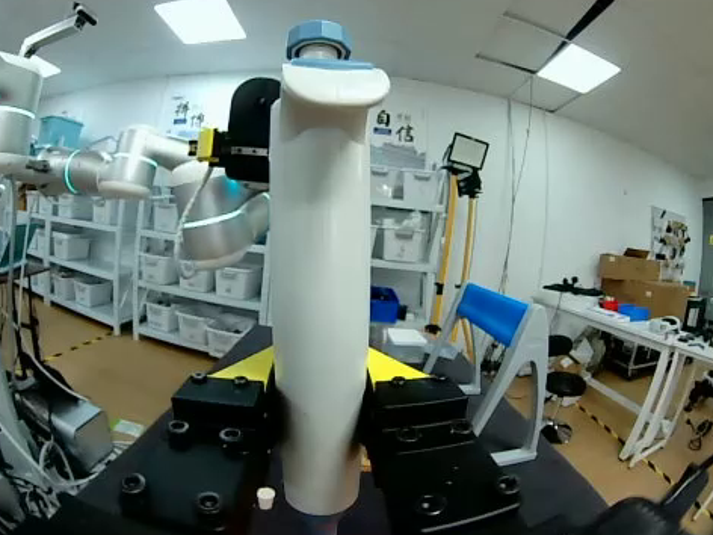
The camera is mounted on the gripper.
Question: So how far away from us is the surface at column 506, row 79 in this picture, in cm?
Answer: Approximately 227.0 centimetres.

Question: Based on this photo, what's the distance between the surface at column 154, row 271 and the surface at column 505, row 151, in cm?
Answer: Approximately 327.9 centimetres.

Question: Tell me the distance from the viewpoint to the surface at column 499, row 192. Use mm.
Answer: Approximately 2704 millimetres.

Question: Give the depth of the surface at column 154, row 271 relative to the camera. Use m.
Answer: Approximately 2.164 metres.

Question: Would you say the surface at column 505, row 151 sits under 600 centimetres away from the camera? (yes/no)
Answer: Yes.

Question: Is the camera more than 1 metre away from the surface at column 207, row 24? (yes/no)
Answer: Yes.

